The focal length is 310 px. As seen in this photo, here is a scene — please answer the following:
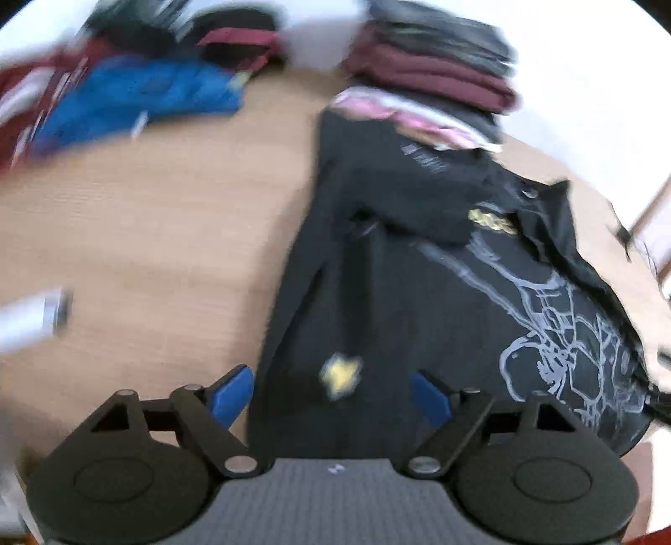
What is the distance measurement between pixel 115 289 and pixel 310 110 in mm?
417

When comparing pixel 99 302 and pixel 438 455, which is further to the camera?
pixel 99 302

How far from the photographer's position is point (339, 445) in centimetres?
16.4

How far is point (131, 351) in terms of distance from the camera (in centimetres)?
16.6

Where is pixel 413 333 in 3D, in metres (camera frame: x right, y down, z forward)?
(0.055, 0.025, 0.217)

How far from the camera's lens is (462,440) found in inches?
2.73

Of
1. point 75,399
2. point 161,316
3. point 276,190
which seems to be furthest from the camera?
point 276,190

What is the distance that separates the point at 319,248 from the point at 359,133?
250 millimetres

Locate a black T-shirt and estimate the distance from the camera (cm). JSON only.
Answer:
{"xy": [420, 294], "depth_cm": 24.0}

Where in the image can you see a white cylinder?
[34,319]

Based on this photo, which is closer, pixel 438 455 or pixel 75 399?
pixel 438 455

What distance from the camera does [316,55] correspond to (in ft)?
2.11

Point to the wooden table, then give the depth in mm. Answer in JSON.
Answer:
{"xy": [168, 218], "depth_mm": 240}

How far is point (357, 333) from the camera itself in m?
0.21

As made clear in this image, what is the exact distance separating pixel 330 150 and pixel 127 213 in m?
0.24

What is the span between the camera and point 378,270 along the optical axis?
0.791 ft

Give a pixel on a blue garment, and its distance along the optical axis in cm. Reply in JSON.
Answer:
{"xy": [139, 97], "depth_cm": 32.1}

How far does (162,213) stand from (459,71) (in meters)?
0.53

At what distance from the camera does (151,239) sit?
0.22m

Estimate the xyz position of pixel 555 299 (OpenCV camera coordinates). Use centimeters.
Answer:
(24.2, 0.2, 28.6)

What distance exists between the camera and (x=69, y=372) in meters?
0.14
